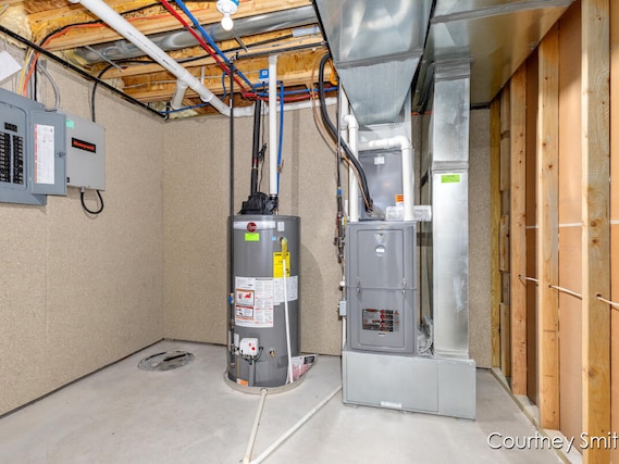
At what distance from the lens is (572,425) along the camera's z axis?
5.91ft

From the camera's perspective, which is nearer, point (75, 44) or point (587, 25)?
point (587, 25)

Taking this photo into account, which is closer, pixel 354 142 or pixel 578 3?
pixel 578 3

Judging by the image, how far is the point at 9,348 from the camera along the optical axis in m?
1.97

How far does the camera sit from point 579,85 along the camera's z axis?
1702mm

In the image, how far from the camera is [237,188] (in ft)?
10.5

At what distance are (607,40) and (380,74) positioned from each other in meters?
0.97

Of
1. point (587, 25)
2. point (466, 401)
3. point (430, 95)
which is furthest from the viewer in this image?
point (430, 95)

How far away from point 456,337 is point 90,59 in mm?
3308

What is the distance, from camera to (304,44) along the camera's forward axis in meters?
2.32

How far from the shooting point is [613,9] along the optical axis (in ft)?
4.80

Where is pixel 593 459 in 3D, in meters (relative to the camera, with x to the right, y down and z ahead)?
(1.21, 0.97, 1.47)

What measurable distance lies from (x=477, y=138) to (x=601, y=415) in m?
2.06

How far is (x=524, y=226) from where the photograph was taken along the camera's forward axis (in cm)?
236

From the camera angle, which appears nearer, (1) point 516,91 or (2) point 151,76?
(1) point 516,91

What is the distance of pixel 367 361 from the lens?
2.19m

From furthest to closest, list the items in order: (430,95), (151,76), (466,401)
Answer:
(151,76) > (430,95) > (466,401)

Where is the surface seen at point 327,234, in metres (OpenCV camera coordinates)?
(0.16, 0.02, 3.03)

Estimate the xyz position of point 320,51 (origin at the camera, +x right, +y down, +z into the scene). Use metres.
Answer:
(0.08, -1.43, 2.63)

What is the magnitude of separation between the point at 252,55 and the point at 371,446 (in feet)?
8.71

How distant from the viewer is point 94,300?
8.47 feet

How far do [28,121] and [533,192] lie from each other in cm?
331

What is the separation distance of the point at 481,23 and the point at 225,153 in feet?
7.63
